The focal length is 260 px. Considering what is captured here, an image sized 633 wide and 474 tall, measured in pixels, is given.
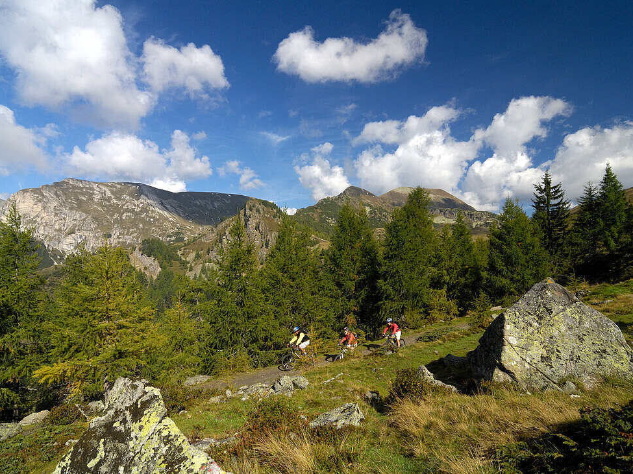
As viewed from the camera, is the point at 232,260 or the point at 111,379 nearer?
the point at 111,379

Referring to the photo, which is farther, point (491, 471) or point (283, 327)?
point (283, 327)

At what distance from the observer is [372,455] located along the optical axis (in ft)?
18.0

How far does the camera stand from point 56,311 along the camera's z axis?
70.4 ft

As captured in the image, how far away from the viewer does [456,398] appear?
8187 millimetres

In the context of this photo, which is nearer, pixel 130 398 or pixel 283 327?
pixel 130 398

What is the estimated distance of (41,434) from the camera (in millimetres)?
10526

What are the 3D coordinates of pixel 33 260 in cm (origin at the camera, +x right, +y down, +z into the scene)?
(-2065, 178, 1962)

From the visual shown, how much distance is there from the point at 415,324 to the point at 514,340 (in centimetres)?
1806

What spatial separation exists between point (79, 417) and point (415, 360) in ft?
60.0

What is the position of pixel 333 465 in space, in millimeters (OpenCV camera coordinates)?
(343, 4491, 5067)

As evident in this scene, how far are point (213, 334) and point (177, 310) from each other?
6206 mm

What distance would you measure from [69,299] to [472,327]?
3015 cm

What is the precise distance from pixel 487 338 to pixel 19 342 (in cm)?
2744

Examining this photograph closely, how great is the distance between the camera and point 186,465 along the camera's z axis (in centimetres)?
397

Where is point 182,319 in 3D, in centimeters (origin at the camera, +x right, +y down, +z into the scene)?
(-1243, 775, 2456)

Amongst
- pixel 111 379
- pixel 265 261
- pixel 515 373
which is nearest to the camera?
pixel 515 373

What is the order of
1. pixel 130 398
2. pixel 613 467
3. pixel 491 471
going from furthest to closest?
pixel 130 398
pixel 491 471
pixel 613 467

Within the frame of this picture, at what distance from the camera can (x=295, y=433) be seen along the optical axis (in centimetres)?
665

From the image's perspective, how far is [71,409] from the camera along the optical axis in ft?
45.7

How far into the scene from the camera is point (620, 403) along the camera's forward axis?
576 centimetres

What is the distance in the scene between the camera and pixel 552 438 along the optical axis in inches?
182

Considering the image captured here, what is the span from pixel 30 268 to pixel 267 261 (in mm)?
16535
